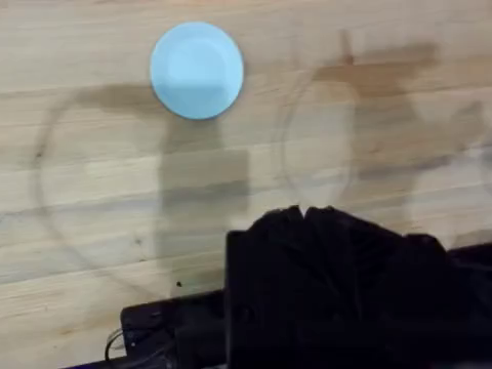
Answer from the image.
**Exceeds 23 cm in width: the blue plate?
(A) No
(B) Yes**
A

